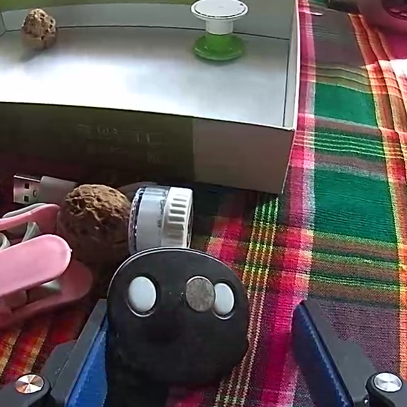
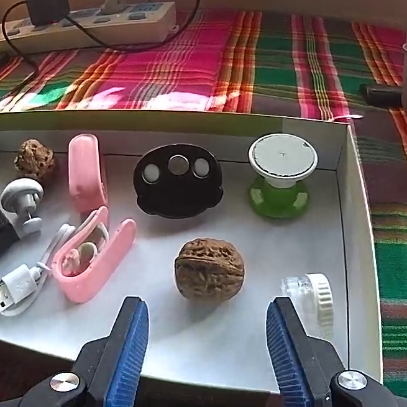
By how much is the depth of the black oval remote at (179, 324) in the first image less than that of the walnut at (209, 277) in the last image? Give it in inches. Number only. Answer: 2
